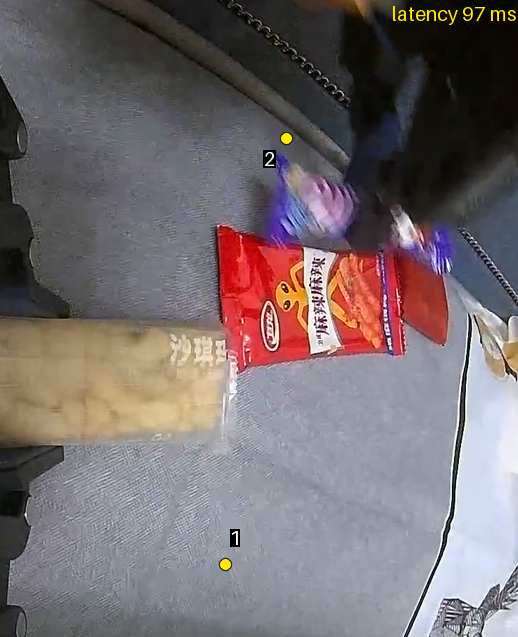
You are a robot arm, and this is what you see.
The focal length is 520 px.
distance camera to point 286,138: 301 millimetres.
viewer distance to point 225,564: 220 millimetres.
